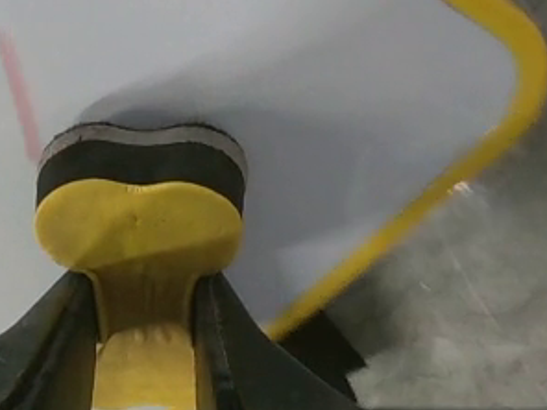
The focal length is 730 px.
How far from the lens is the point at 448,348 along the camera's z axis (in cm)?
19.0

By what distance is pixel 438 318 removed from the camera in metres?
0.188

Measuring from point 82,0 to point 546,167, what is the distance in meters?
0.101

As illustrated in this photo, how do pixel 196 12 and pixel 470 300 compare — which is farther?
pixel 470 300

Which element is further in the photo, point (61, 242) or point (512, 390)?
point (512, 390)

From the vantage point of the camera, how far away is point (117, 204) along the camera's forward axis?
0.393 feet

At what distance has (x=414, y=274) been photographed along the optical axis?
18.6cm

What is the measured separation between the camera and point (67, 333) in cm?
10.6

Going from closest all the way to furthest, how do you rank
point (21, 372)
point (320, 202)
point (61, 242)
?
point (21, 372) → point (61, 242) → point (320, 202)

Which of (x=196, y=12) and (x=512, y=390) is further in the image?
(x=512, y=390)

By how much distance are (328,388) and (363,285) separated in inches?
4.22

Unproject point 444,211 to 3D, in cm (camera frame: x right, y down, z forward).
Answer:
(3.9, 0.1, 17.6)

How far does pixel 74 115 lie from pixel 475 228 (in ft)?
0.310

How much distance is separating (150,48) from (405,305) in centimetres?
9.9

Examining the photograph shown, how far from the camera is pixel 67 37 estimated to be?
125mm

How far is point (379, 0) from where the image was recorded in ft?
0.415

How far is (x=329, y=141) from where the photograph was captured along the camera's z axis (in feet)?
0.473

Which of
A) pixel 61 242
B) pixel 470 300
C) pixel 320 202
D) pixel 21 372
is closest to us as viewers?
pixel 21 372

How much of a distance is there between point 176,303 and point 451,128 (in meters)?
0.062

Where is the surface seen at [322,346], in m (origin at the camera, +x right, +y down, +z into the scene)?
(0.012, 0.038, 0.199)

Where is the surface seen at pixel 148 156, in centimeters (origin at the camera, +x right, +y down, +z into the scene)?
(-2.1, -0.8, 12.2)

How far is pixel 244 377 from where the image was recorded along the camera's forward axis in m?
0.090
